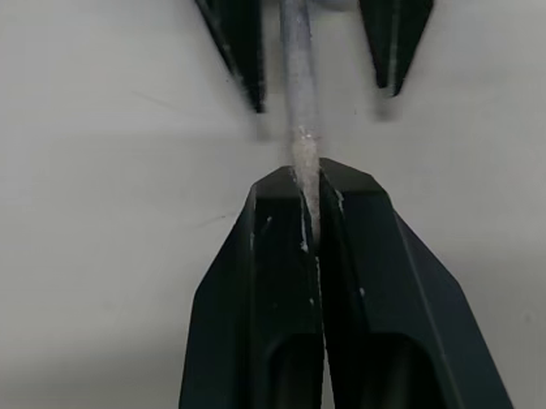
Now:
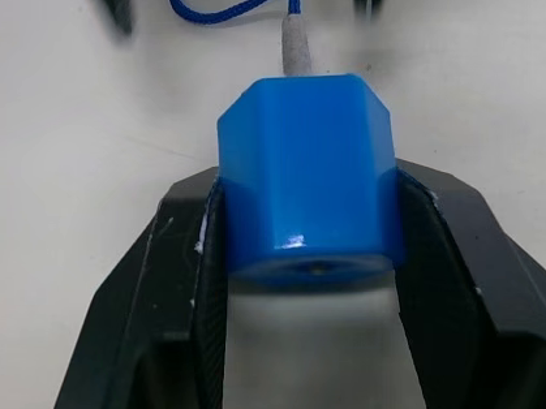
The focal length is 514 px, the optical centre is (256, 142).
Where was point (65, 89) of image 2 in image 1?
[71, 39]
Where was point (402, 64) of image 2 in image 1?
hidden
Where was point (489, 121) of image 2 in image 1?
[480, 97]
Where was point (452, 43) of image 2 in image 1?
[452, 18]
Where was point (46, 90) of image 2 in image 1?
[52, 39]
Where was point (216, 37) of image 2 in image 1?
out of view
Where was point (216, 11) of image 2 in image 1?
out of view
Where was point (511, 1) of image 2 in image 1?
out of view
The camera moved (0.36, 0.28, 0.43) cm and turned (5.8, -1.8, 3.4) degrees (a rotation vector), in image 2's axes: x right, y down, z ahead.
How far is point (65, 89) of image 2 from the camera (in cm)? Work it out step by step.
In image 1: (71, 39)
Lens distortion: small
Corrected for the turn = (71, 39) rotated by (-5.8, 1.8, -3.4) degrees = (87, 103)
Shift in x = 87 - 65 = 22 px
Pixels from centre = 87 - 256 = -169 px
Depth = (focal length * move right - pixels from centre * move ahead) / shift = (514 * 0.36 - (-169) * 0.43) / 22 = (185.04 - (-72.67)) / 22 = 257.71 / 22 = 11.7 cm
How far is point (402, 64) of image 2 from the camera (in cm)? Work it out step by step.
In image 1: hidden, so can't triangulate
Estimated depth ~ 11.2 cm
